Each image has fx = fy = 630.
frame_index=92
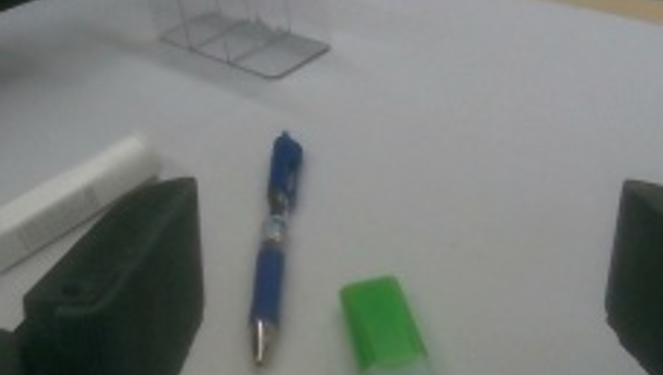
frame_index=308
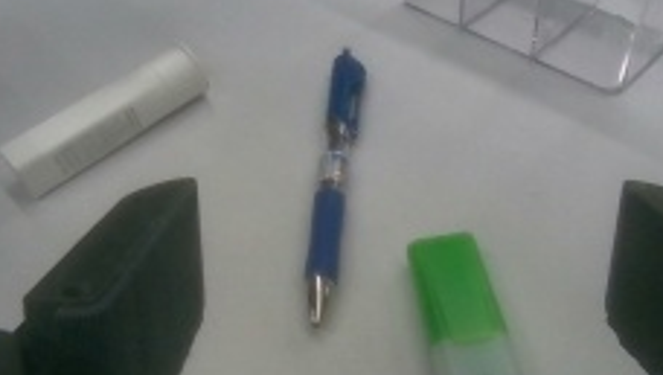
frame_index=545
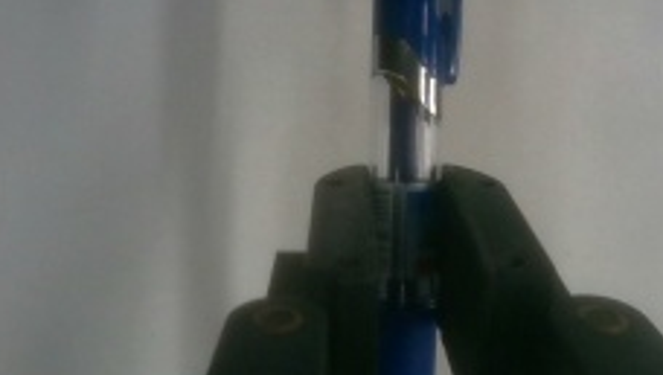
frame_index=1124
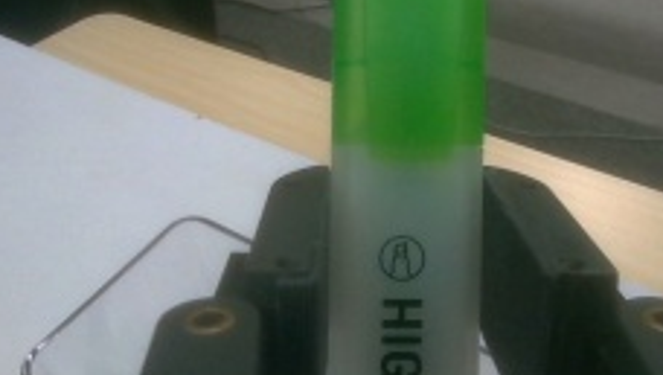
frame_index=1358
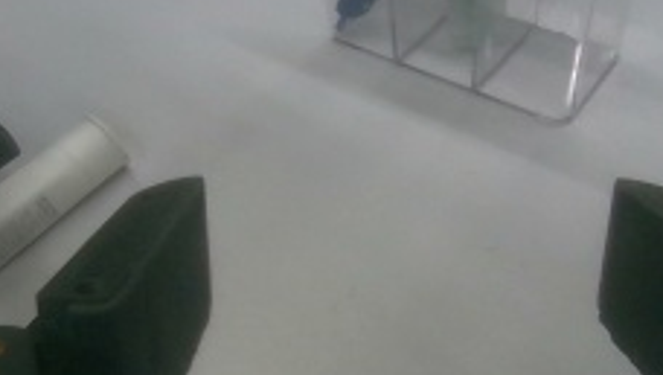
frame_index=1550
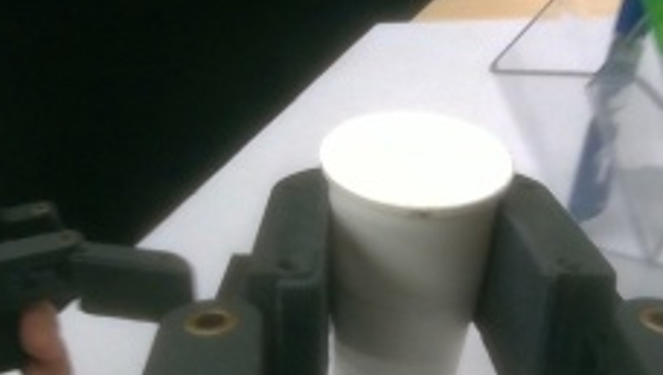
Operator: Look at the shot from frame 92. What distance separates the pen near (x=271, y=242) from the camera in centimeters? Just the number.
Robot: 27.0
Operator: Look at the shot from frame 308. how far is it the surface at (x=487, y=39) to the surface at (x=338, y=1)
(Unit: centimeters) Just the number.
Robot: 8.7
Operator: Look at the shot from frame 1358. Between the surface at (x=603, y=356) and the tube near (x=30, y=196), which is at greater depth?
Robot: tube near (x=30, y=196)
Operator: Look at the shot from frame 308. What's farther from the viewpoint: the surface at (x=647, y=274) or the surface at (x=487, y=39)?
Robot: surface at (x=487, y=39)
